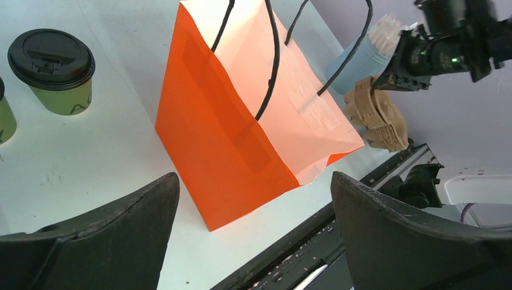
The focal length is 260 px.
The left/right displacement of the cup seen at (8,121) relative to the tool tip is 32.3 cm left.
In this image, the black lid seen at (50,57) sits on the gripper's left.
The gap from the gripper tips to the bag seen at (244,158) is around 11.6 cm.
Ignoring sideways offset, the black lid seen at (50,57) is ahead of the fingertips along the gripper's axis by 21.0 cm.
